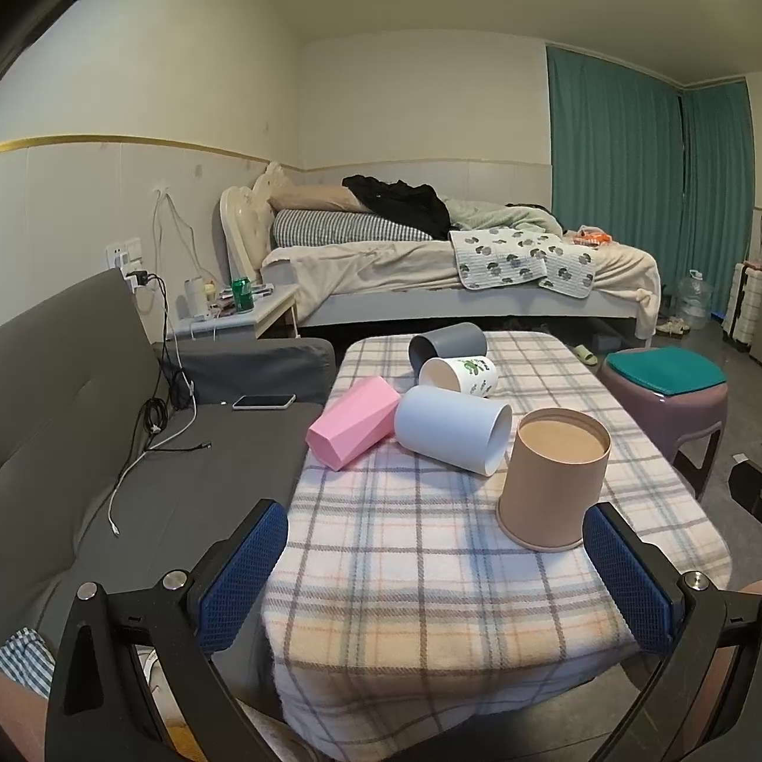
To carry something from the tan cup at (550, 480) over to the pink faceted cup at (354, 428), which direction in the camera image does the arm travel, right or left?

left

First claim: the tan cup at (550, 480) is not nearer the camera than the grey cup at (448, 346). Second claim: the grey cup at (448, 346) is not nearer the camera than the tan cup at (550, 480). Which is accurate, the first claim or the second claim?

the second claim

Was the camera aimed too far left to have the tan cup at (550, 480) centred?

yes

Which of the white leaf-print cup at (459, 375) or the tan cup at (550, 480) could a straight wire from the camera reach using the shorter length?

the tan cup

